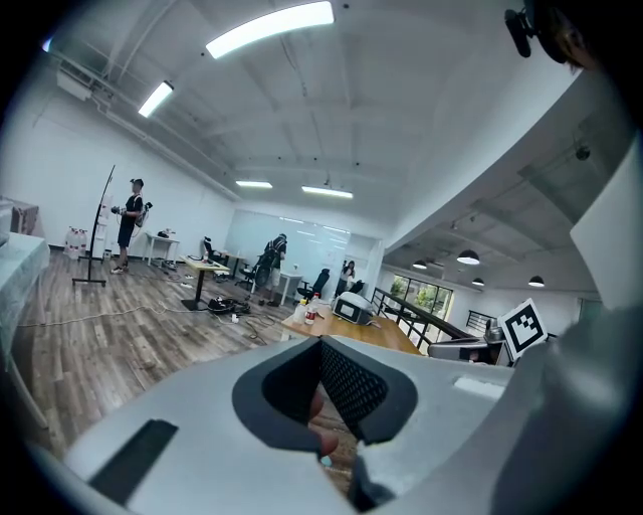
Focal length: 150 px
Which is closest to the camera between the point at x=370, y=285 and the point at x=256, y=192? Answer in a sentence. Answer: Comparing how far the point at x=370, y=285 and the point at x=256, y=192 are from the camera, the nearer is the point at x=370, y=285.
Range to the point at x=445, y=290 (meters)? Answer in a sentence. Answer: Measured from the camera, the point at x=445, y=290 is 5.88 m away.
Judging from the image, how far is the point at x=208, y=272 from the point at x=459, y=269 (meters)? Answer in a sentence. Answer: The distance separating the point at x=208, y=272 and the point at x=459, y=269 is roughly 9.44 m.
